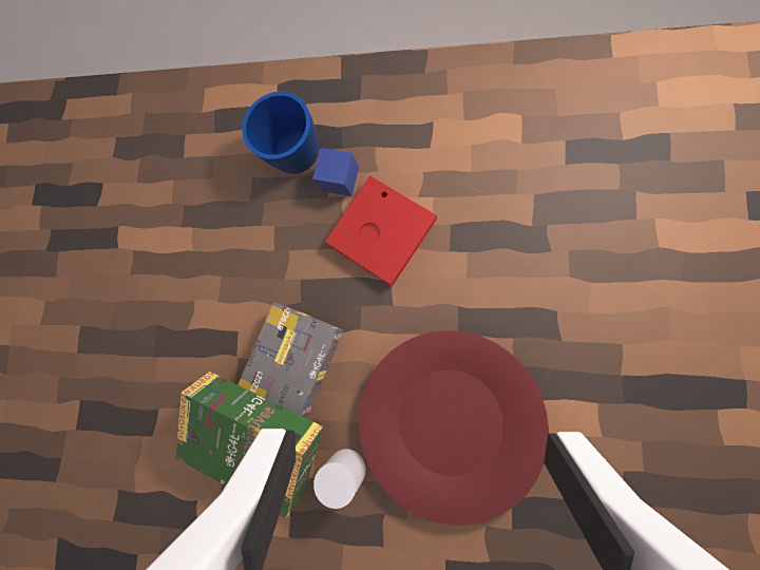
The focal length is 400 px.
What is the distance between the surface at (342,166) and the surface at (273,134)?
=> ~9.6 cm
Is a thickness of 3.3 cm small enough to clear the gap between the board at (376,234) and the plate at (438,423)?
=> Yes
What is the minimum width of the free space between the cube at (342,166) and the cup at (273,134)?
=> ~0.9 cm
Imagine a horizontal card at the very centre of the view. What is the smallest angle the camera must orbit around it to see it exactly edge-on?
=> ~78°
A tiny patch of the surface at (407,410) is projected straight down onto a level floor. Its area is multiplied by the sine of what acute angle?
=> ~90°
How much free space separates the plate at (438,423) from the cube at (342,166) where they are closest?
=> ~15.8 cm
